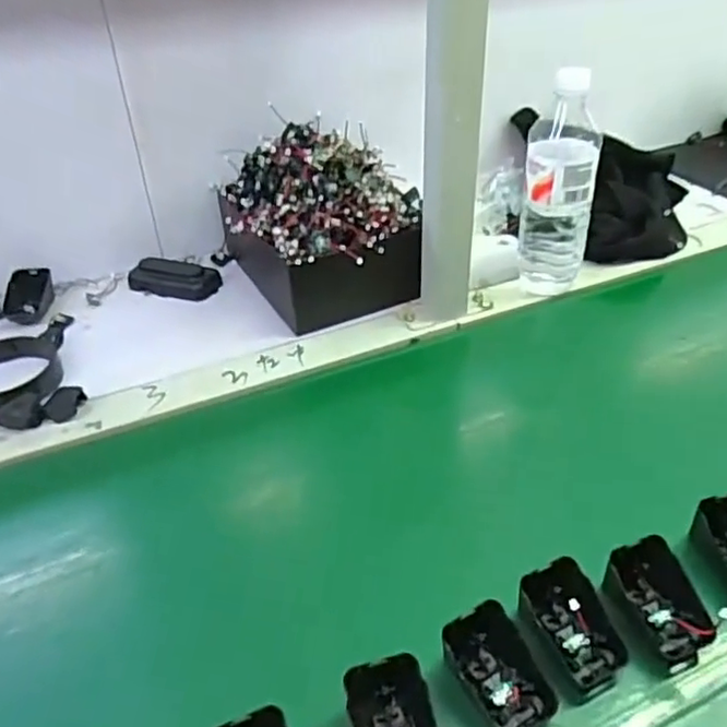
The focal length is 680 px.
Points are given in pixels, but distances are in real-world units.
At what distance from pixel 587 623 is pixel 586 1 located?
1054mm

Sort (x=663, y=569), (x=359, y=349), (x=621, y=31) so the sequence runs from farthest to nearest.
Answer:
(x=621, y=31), (x=359, y=349), (x=663, y=569)

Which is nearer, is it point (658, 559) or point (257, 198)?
point (658, 559)

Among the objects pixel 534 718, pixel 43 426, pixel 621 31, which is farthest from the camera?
pixel 621 31

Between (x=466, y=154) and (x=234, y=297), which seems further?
(x=234, y=297)

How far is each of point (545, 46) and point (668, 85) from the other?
217 millimetres

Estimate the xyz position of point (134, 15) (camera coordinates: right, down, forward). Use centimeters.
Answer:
(-23.6, -35.9, 70.1)

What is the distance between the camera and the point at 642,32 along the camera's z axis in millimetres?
1113

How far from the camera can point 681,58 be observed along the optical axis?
110.5 centimetres

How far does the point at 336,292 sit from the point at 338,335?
0.157 feet

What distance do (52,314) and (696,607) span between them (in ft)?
2.181

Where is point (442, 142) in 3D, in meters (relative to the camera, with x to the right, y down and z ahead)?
(0.070, -0.195, 0.599)

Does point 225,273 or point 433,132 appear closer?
point 433,132

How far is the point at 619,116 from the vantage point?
1197 millimetres

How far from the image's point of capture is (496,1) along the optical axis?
1150 millimetres

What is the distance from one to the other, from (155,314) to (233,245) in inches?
5.60

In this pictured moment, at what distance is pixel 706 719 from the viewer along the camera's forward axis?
0.386m

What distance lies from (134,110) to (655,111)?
0.879 metres

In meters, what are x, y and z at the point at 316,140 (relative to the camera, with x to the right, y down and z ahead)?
(-0.053, -0.249, 0.757)

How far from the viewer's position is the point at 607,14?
1117mm

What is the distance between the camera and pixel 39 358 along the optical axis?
67.3cm

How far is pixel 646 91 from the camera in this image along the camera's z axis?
45.50 inches

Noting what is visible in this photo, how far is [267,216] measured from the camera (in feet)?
2.305
